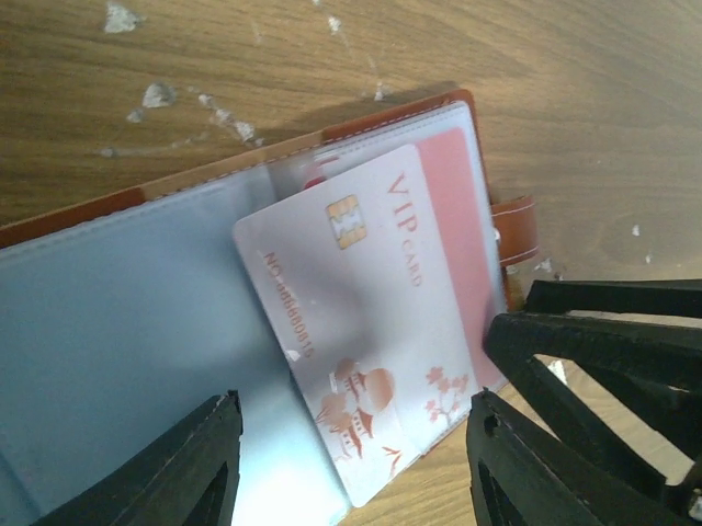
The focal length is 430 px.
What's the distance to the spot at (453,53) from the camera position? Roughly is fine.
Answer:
Looks like 0.14 m.
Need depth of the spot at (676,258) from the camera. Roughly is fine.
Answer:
The camera is 0.25 m from the spot at (676,258).
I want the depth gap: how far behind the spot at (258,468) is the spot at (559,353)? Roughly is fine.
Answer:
0.02 m farther.
